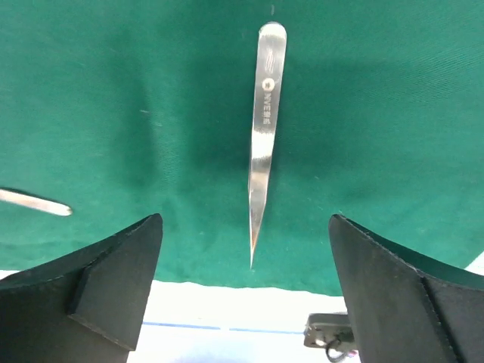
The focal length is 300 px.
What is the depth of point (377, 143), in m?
0.13
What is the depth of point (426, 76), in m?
0.11
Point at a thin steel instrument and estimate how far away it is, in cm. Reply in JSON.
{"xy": [271, 49], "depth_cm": 10.8}
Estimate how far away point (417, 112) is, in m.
0.12
